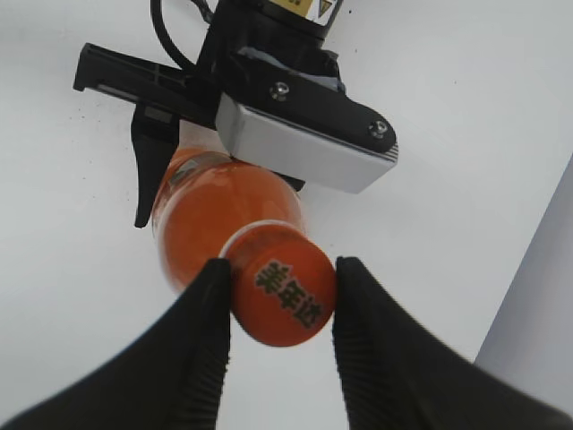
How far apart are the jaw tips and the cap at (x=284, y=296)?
Distance is 13 millimeters.
